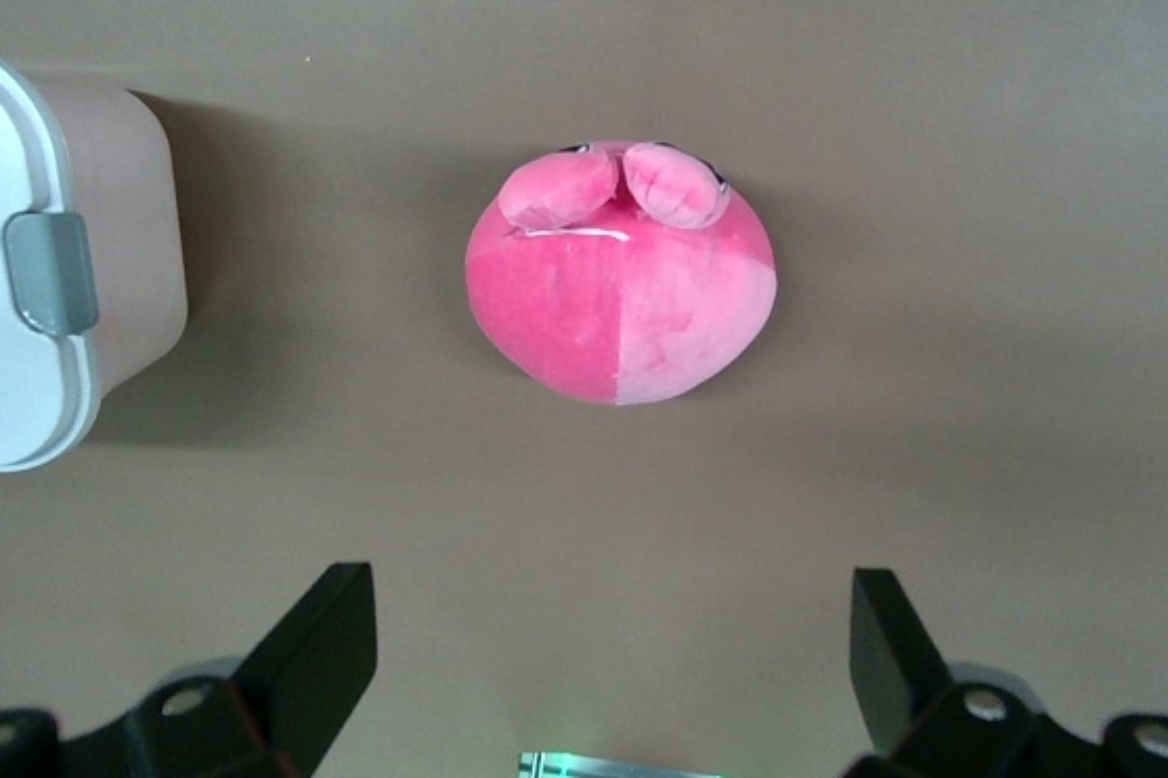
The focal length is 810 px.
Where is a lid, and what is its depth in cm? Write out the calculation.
Location: (49, 298)
Opposite edges: (50, 114), (50, 460)
Size in pixels = 460 - 114 = 346 px
Real size ≈ 19.2 cm
Depth = focal length · real size / size in pixels = 810 · 19.2 / 346 = 44.9 cm
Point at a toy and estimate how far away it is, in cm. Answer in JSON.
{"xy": [621, 279], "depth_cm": 43.3}
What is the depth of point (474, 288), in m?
0.48
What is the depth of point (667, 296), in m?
0.44
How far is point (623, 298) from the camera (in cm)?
43.8
